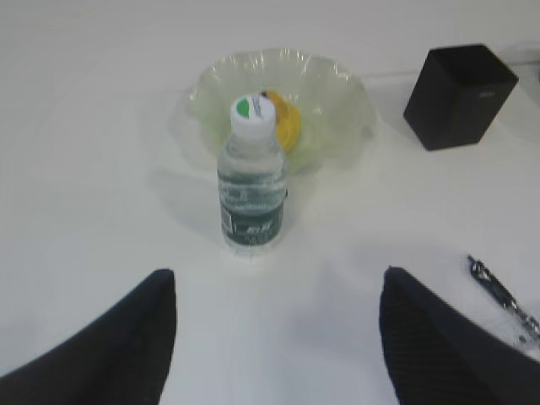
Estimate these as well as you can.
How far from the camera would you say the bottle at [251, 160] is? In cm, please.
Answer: 31.1 cm, roughly.
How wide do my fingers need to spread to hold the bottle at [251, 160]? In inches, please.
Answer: Around 2.2 in, I'd say.
